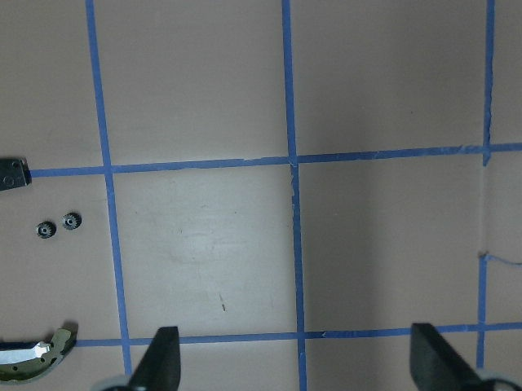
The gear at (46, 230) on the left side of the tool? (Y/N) Y
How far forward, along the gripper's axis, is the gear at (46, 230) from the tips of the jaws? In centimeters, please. Roughly 33.4cm ahead of the tips.
